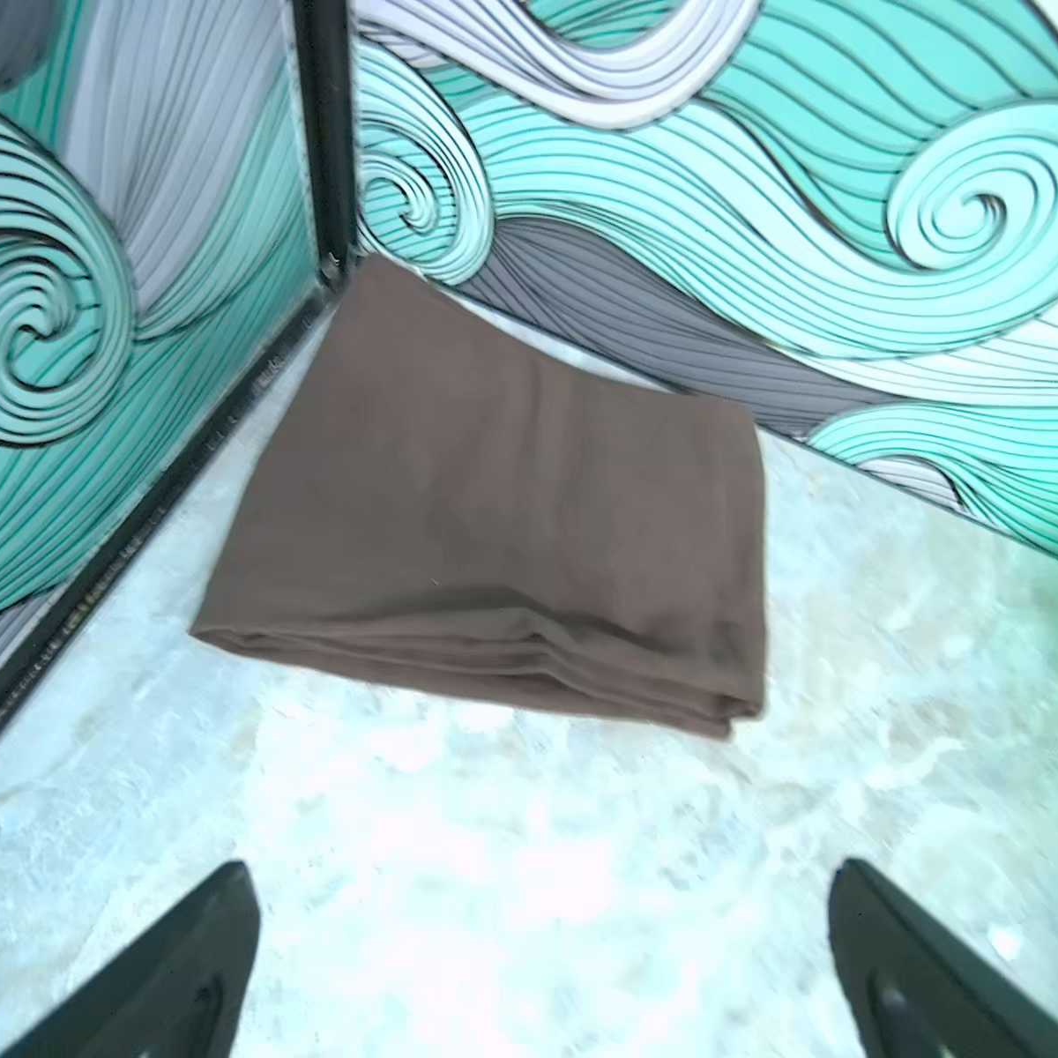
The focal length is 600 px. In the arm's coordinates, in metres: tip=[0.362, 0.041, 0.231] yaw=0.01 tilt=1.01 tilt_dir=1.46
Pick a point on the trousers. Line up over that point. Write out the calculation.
Trousers: at (504, 512)
Going straight down, the gripper lands at: (440, 914)
Offset right in the picture ≈ 0.020 m
Offset up in the picture ≈ 0.201 m
Picture right, in the arm's axes = (cos(yaw), sin(yaw)) = (cos(0.01), sin(0.01)) = (1.000, 0.010)
Picture up, in the arm's axes = (-sin(yaw), cos(yaw)) = (-0.010, 1.000)
Move = offset right × picture right + offset up × picture up = 0.020 × (1.000, 0.010) + 0.201 × (-0.010, 1.000) = (0.018, 0.201) m
New position = tip + move = (0.362, 0.041) + (0.018, 0.201) = (0.380, 0.242) m
Distance to move = √(0.018² + 0.201²) = 0.202 m
Lined up before moving (within 0.02 m)? 0.202 ≥ 0.02, so no
